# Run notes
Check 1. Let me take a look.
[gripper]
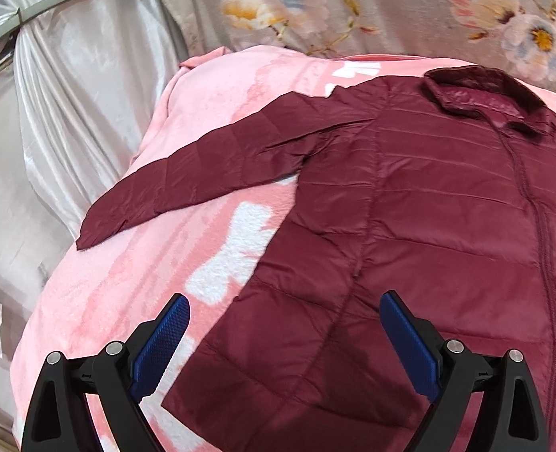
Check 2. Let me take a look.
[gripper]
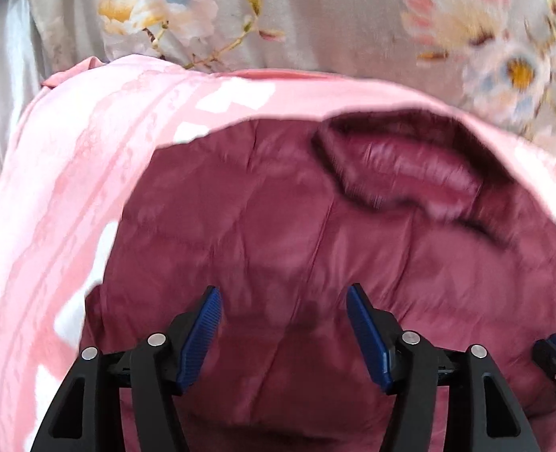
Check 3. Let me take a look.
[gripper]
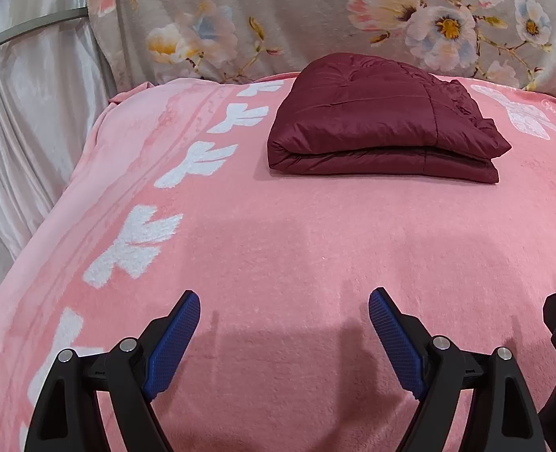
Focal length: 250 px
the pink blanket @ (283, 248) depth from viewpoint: 0.18 m.
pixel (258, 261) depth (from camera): 0.17 m.
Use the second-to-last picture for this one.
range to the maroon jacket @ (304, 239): 0.18 m.
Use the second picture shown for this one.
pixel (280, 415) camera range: 0.11 m.
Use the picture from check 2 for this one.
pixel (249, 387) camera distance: 0.12 m.
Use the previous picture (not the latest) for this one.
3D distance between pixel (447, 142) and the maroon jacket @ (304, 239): 0.22 m.
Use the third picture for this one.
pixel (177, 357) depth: 0.08 m.
